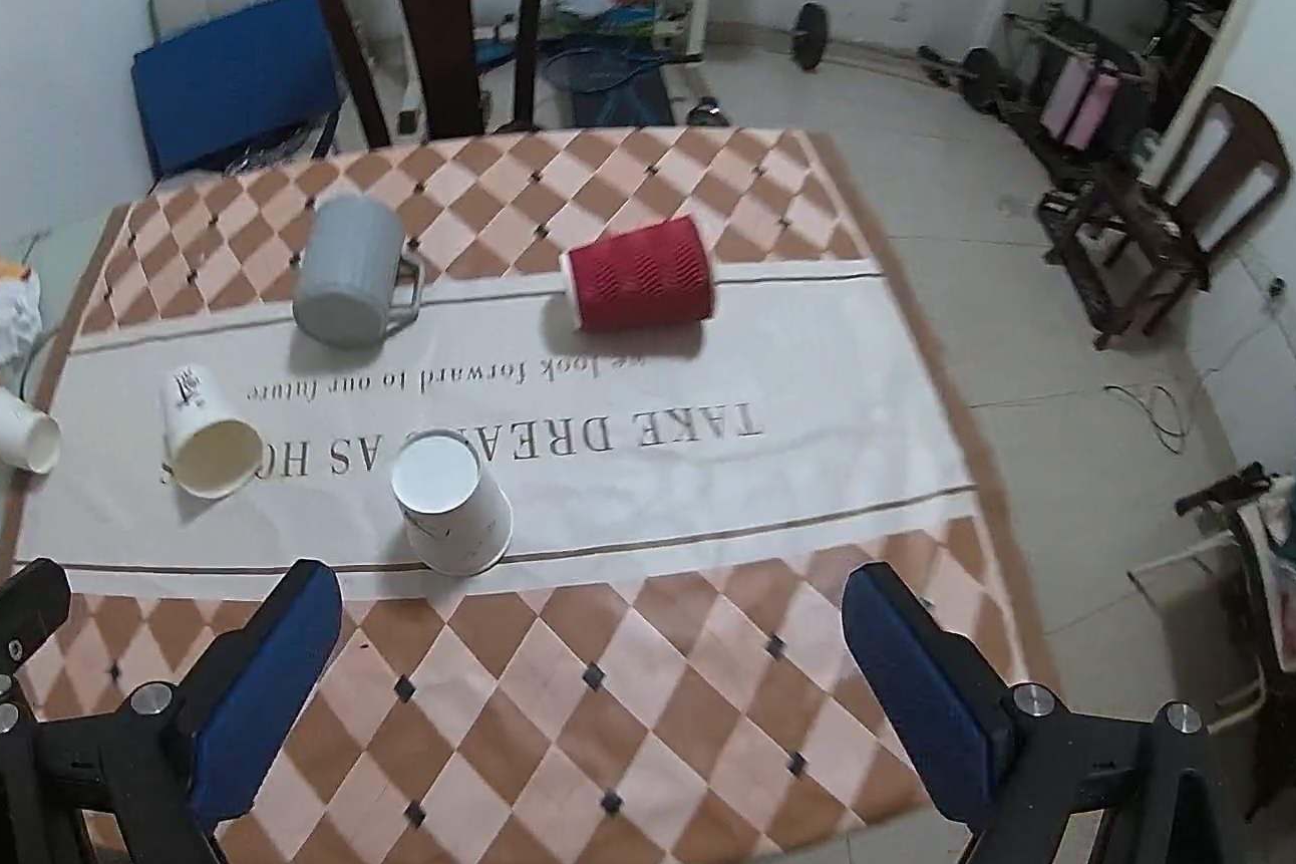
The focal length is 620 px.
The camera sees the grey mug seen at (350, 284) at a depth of 43 centimeters.
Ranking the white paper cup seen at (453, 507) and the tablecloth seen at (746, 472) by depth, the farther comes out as the tablecloth.
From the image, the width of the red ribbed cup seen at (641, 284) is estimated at 11 centimeters.
